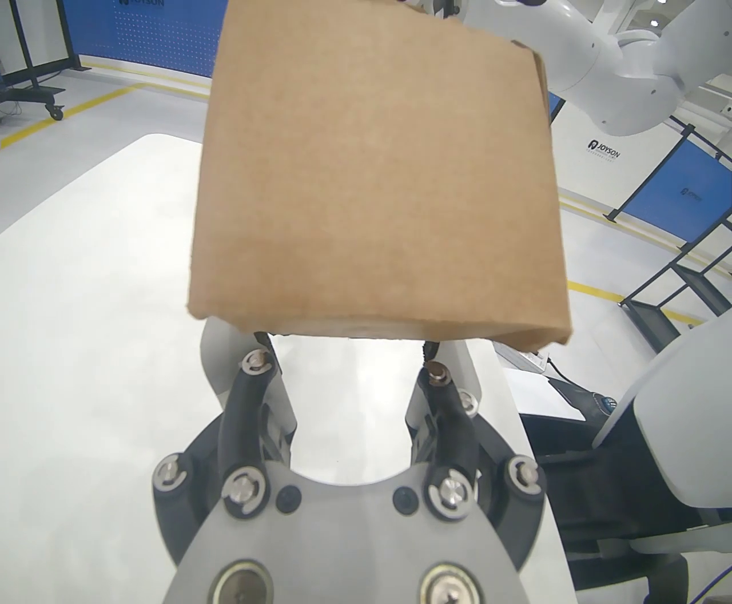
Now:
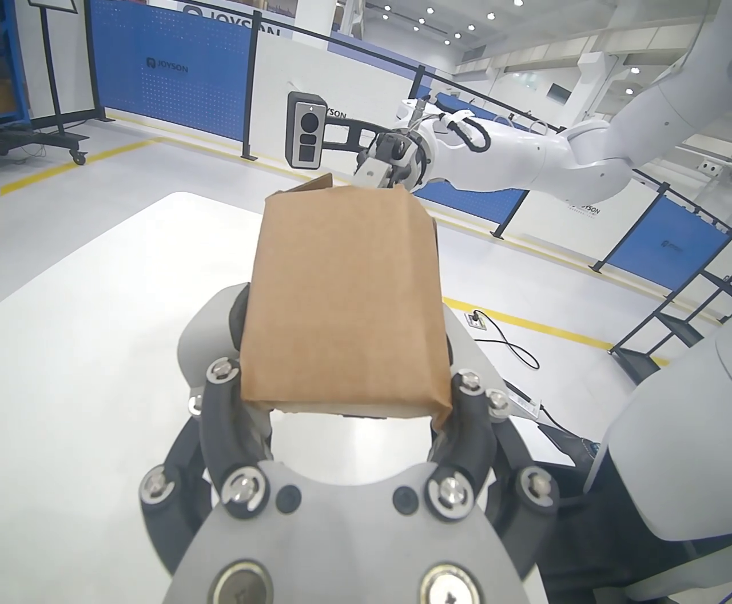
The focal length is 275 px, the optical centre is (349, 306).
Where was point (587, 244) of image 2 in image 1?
[603, 191]
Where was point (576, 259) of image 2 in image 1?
[591, 207]
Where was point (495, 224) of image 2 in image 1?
hidden
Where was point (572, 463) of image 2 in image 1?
[582, 418]
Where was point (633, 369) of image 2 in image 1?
[643, 321]
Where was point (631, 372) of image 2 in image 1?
[640, 324]
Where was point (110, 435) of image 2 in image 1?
[79, 414]
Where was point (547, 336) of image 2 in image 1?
hidden
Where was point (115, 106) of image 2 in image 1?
[89, 52]
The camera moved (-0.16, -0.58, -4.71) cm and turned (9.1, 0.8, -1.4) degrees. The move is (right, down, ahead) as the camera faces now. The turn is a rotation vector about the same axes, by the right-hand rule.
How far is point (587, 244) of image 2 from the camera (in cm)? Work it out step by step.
In image 1: (603, 191)
Lens distortion: too large to triangulate
Depth by eye ≈ 316.6 cm
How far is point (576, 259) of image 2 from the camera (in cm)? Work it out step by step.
In image 1: (591, 207)
Lens distortion: too large to triangulate
Depth by eye ≈ 326.6 cm
